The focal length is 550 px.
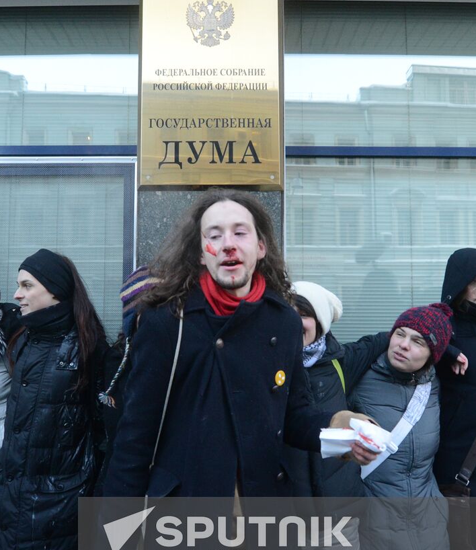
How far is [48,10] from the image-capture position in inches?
169

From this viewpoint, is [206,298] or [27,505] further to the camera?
[27,505]

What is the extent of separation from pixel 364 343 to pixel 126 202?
205cm

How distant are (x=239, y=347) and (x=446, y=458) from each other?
179 cm

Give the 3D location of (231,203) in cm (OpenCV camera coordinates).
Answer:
(-2, -25, 196)

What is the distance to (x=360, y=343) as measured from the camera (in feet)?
10.3

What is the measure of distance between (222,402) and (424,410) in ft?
5.10

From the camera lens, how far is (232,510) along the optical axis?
174cm

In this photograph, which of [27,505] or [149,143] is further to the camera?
[149,143]

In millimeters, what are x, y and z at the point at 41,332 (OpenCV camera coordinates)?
(-979, 287, 2730)

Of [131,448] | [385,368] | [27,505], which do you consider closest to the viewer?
[131,448]

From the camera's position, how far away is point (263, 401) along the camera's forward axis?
1.82 metres

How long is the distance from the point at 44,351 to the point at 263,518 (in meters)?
1.45

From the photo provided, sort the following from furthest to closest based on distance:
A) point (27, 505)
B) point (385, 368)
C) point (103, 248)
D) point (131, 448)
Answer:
point (103, 248) → point (385, 368) → point (27, 505) → point (131, 448)

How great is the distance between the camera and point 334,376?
9.03 feet

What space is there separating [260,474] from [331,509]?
97 cm

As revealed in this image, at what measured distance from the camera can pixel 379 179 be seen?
14.0ft

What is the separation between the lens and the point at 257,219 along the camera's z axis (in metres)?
2.06

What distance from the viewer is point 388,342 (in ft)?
10.2

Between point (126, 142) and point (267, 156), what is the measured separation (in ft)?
4.48

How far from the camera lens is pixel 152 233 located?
3.22 m

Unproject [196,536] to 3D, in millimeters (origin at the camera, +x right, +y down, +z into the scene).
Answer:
(-135, 854, 1772)

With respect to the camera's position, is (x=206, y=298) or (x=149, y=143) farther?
(x=149, y=143)
